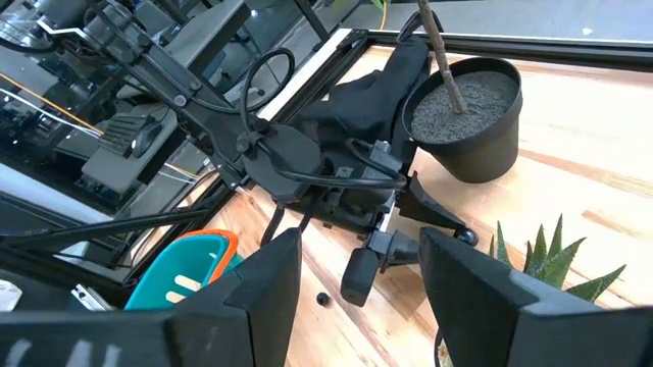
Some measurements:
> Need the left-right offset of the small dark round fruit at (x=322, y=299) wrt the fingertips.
Looks like 23 millimeters to the left.
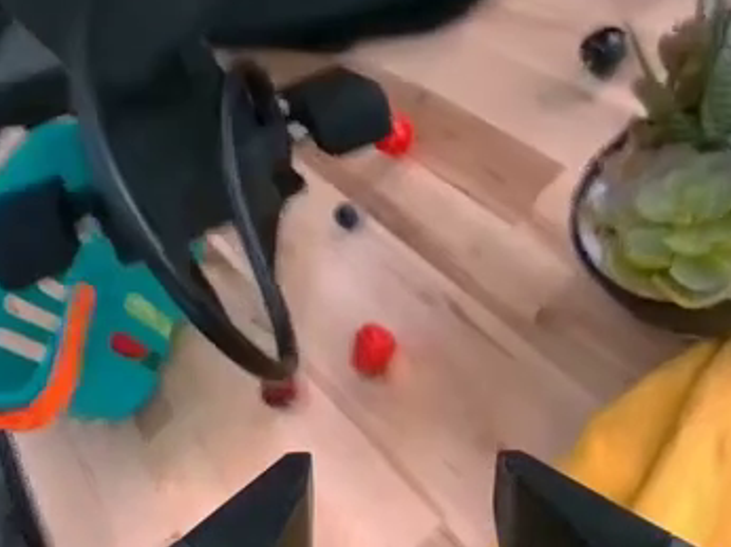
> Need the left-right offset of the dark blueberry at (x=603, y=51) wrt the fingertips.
Looks like 128 millimeters to the right.
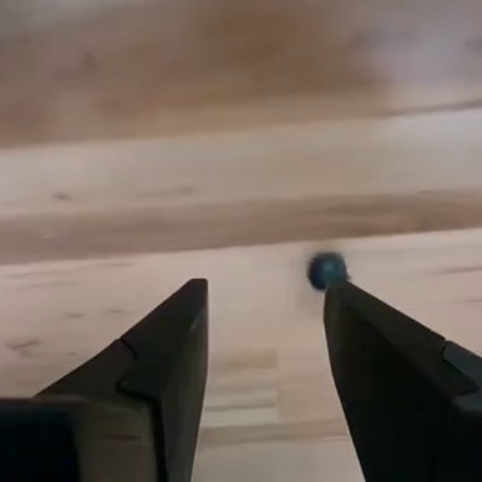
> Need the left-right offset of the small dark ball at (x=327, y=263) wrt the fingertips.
Looks like 26 millimeters to the right.
